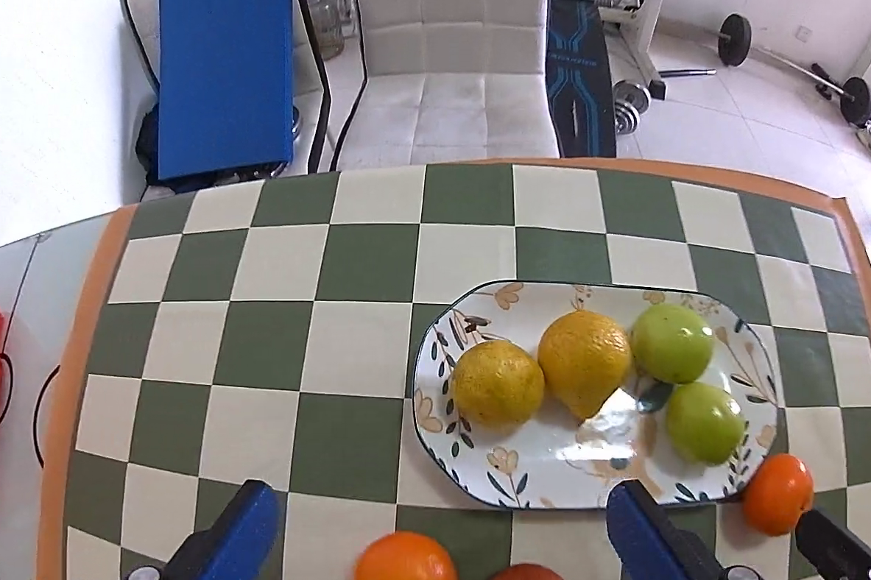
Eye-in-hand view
camera depth of the small lemon at (495, 386) (centimeters) = 25.8
the small lemon at (495, 386) est. width (centimeters) = 5.6
the plate at (556, 460) z distance from camera (centimeters) = 29.2
